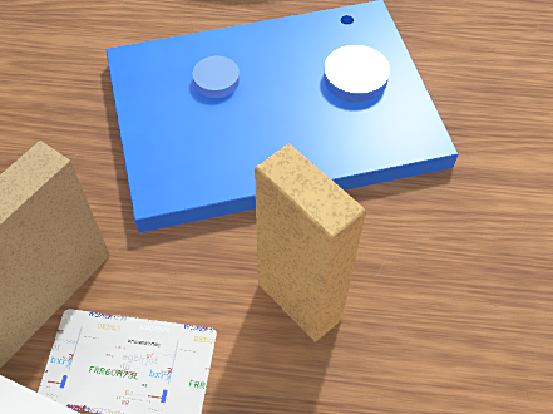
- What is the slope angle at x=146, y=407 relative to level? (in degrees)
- 0 degrees.
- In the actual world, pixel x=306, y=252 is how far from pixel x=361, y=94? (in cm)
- 17 centimetres.
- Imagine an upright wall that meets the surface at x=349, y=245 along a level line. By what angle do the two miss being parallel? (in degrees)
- 0 degrees.
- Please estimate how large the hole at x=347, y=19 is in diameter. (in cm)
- 1 centimetre.
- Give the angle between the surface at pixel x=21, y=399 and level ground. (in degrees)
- 0 degrees.
